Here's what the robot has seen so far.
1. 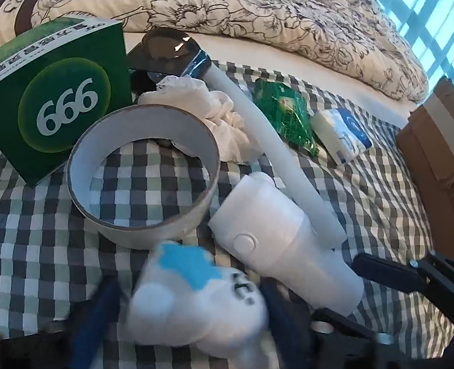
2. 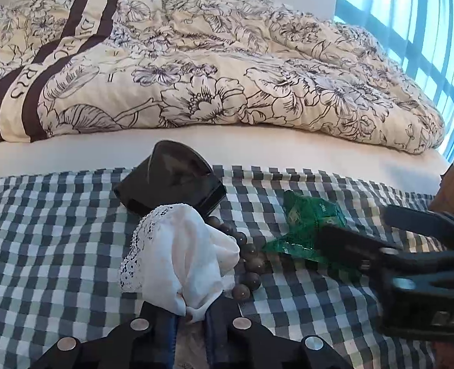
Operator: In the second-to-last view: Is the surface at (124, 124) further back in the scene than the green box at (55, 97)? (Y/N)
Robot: Y
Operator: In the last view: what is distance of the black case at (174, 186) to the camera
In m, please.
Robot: 0.15
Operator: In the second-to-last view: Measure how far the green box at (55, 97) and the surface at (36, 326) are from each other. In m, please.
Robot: 0.12
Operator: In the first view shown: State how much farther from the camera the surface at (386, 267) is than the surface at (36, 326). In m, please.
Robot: 0.06
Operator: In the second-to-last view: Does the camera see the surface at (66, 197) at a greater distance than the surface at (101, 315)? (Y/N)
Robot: Y
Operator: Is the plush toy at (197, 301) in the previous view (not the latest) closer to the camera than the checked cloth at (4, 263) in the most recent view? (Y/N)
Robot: Y
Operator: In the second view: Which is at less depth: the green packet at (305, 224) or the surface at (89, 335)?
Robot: surface at (89, 335)
